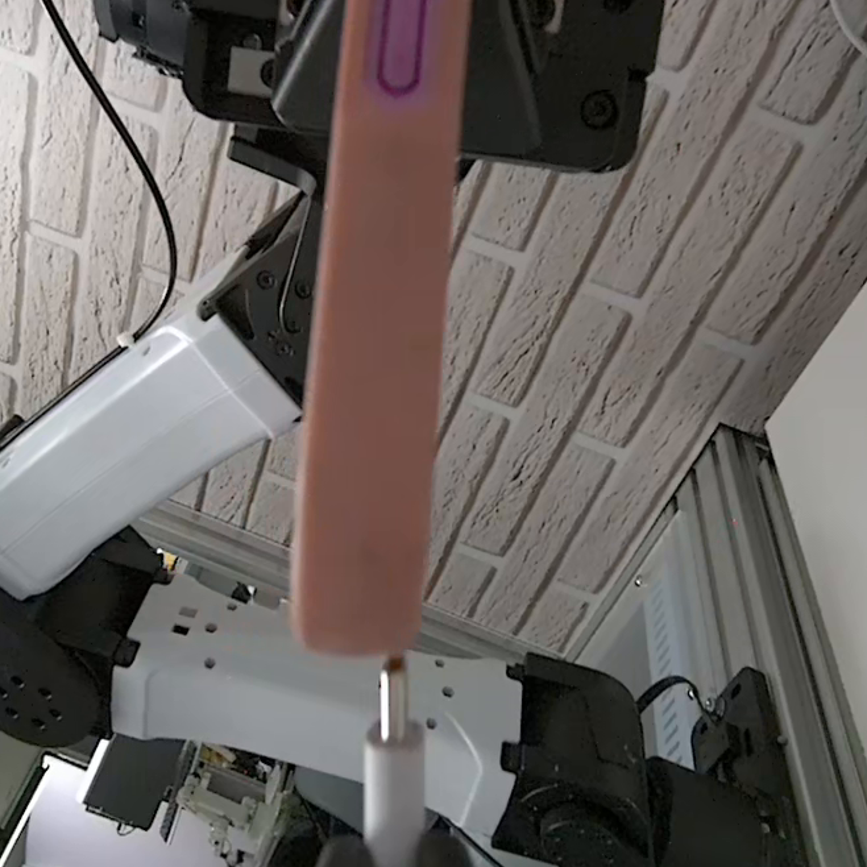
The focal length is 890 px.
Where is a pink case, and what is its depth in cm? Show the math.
Pixel: (403, 57)
Edge pixels: (333, 126), (459, 138)
Size in pixels = √((459 - 333)² + (138 - 126)²) = 127 px
Actual size ≈ 1.1 cm
Distance = focal length · actual size / size in pixels = 890 · 1.1 / 127 = 7.7 cm
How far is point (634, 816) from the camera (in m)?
0.424
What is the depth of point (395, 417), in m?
0.076
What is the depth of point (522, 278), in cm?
65.7
